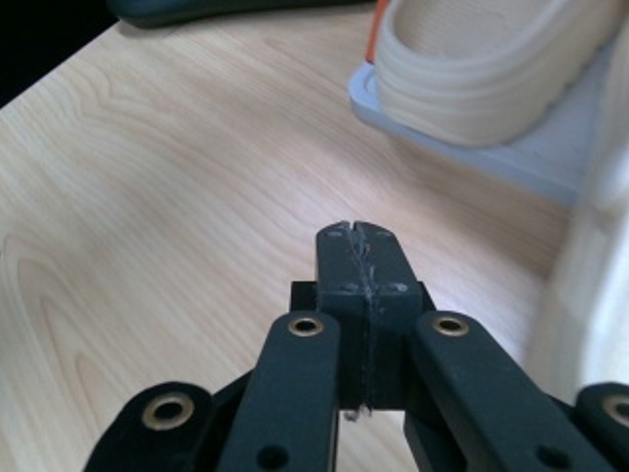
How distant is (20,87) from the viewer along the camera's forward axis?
1.266ft

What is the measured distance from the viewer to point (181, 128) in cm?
28.8

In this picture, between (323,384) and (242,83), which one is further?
(242,83)

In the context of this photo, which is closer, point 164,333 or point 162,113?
point 164,333

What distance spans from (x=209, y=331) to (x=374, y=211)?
100 mm

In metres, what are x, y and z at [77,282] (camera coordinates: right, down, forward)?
(-0.134, 0.026, 0.242)

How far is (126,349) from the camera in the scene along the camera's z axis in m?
0.21

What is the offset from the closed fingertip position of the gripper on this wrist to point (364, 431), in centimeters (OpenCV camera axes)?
(1.0, 7.0, 5.4)

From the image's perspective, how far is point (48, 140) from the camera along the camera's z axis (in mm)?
319

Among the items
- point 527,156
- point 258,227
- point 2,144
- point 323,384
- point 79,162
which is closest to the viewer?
point 323,384

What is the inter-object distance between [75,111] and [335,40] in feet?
0.68

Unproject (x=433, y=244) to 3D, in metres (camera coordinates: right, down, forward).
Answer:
(0.055, 0.004, 0.199)

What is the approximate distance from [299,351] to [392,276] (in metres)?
0.03

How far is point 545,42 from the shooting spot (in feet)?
0.54

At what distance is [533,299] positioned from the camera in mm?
175

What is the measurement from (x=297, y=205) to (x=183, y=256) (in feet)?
0.22

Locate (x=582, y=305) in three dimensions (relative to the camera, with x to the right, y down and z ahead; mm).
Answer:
(107, 28, 169)

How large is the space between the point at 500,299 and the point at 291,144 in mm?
144

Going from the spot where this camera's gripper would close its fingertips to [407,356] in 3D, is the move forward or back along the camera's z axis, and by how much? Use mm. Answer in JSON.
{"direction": "back", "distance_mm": 34}

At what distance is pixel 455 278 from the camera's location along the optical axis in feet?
0.62

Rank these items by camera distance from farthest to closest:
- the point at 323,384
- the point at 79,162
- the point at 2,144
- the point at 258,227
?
the point at 2,144
the point at 79,162
the point at 258,227
the point at 323,384

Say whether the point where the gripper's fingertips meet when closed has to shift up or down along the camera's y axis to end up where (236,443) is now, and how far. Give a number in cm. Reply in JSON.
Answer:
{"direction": "down", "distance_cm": 1.7}

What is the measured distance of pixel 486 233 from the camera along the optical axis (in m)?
0.20

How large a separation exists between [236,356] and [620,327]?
0.517ft

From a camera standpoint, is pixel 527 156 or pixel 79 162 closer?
pixel 527 156

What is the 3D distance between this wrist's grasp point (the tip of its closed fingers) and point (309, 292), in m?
0.02

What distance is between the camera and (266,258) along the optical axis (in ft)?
0.72
